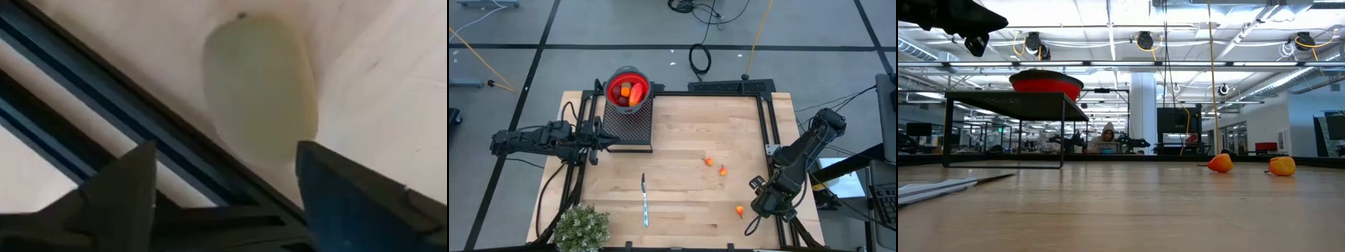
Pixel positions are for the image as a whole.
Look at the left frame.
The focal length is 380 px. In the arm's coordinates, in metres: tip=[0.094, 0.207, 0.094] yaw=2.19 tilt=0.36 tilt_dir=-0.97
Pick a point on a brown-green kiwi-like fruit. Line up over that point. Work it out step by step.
Brown-green kiwi-like fruit: at (260, 90)
Spot straight below the gripper: (259, 95)
Error right in the picture ≈ 0.000 m
Error up in the picture ≈ 0.002 m
Picture right, in the arm's axes = (cos(yaw), sin(yaw)) = (cos(2.19), sin(2.19)) = (-0.580, 0.814)
Picture up, in the arm's axes = (-sin(yaw), cos(yaw)) = (-0.814, -0.580)
Move = error right × picture right + error up × picture up = 0.000 × (-0.580, 0.814) + 0.002 × (-0.814, -0.580) = (-0.002, -0.001) m
Target = tip + move = (0.094, 0.207) + (-0.002, -0.001) = (0.092, 0.206) m
Length of the move = √((-0.002)² + (-0.001)²) = 0.002 m
Lined up already (within 0.02 m)? 0.002 < 0.02, so yes
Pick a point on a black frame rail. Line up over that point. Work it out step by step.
Black frame rail: at (106, 113)
Spot straight below the gripper: (259, 95)
Error right in the picture ≈ -0.088 m
Error up in the picture ≈ -0.031 m
Picture right, in the arm's axes = (cos(yaw), sin(yaw)) = (cos(2.19), sin(2.19)) = (-0.580, 0.814)
Picture up, in the arm's axes = (-sin(yaw), cos(yaw)) = (-0.814, -0.580)
Move = error right × picture right + error up × picture up = -0.088 × (-0.580, 0.814) + (-0.031) × (-0.814, -0.580) = (0.076, -0.054) m
Target = tip + move = (0.094, 0.207) + (0.076, -0.054) = (0.170, 0.153) m
Length of the move = √(0.076² + (-0.054)²) = 0.093 m
Lined up already (within 0.02 m)? 0.093 ≥ 0.02, so no
